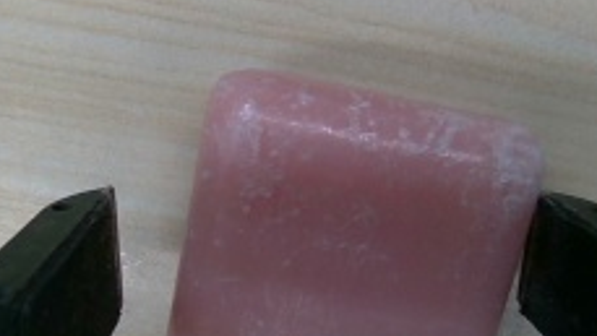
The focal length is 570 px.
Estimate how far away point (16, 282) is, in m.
0.066
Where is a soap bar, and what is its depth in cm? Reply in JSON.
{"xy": [368, 188], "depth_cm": 7.5}
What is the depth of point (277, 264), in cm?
7.9
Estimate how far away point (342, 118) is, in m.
0.075
